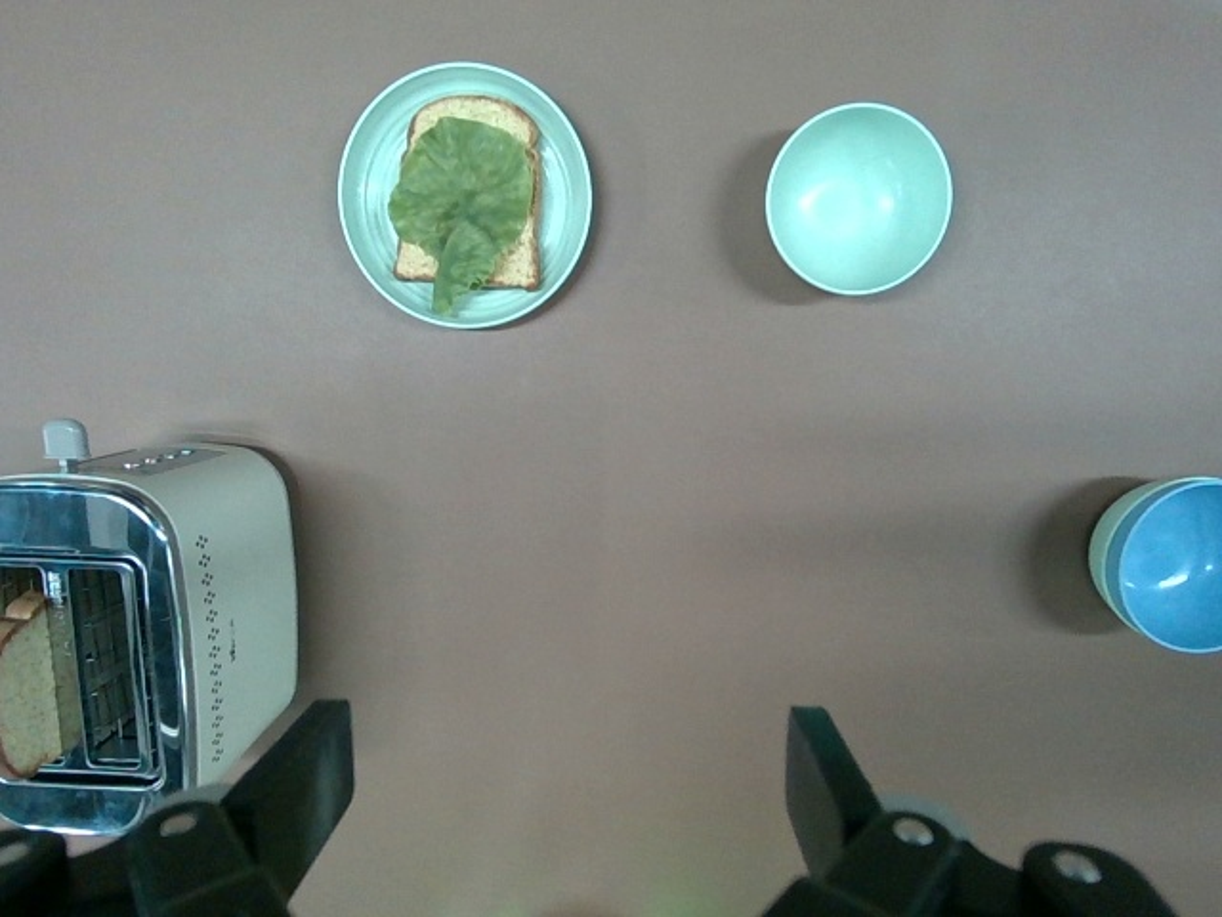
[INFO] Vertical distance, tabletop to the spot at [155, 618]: 18 cm
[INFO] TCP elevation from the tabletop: 47 cm
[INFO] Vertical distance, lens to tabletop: 62 cm
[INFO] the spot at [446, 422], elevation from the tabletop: 0 cm
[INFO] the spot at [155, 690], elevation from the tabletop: 17 cm
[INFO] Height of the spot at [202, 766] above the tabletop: 16 cm
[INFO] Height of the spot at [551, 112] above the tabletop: 2 cm
